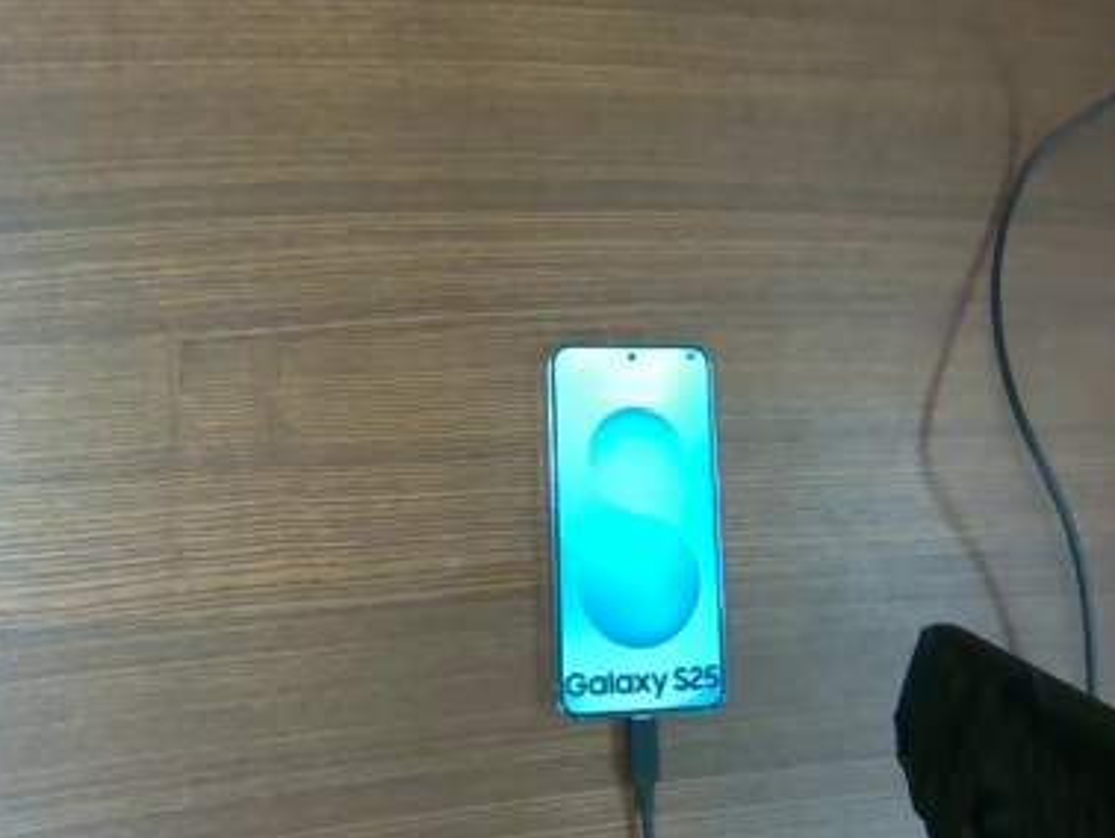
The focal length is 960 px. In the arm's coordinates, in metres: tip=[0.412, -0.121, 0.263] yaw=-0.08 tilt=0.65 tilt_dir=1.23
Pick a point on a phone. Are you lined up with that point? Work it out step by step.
Phone: pixel (635, 532)
Where the gripper would land if lowered straight down: (294, 548)
Error right in the image ≈ 0.134 m
Error up in the image ≈ 0.008 m
Image right, in the arm's axes = (cos(yaw), sin(yaw)) = (cos(-0.08), sin(-0.08)) = (0.997, -0.080)
Image up, in the arm's axes = (-sin(yaw), cos(yaw)) = (0.080, 0.997)
Move = error right × image right + error up × image up = 0.134 × (0.997, -0.080) + 0.008 × (0.080, 0.997) = (0.134, -0.003) m
Target = tip + move = (0.412, -0.121) + (0.134, -0.003) = (0.546, -0.124) m
Distance to move = √(0.134² + (-0.003)²) = 0.134 m
Lined up (within 0.02 m)? 0.134 ≥ 0.02, so no
